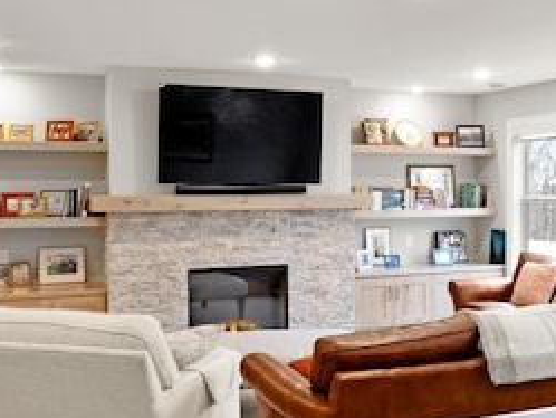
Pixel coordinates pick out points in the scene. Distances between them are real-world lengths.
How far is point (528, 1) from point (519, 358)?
1857mm

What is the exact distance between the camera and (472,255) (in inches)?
315

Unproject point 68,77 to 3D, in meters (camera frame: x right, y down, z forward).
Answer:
(-1.81, -1.15, 6.58)

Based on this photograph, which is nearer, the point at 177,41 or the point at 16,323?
the point at 16,323

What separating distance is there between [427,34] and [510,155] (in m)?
3.12

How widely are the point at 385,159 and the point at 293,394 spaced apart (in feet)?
15.7

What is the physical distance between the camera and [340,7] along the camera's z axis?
13.1ft

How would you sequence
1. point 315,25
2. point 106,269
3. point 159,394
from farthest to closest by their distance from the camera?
point 106,269 → point 315,25 → point 159,394

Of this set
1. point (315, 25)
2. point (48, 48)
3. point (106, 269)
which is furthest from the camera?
point (106, 269)

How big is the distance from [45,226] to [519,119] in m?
4.51

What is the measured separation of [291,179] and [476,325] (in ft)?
11.4

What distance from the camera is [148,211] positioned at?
6032mm

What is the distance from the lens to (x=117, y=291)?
6.07 m

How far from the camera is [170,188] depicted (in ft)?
20.4

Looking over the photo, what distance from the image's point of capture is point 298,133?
6.43 meters

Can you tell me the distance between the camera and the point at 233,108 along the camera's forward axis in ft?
20.4

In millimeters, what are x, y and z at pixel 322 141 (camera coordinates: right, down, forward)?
(410, -606, 6682)

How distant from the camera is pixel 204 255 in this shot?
6.31 m

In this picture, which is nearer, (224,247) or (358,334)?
(358,334)

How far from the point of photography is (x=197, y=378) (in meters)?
3.42

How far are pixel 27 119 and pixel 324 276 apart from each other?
9.50 feet

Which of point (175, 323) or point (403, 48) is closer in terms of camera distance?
point (403, 48)

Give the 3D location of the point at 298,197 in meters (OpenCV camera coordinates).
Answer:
(0.18, -0.10, 6.46)
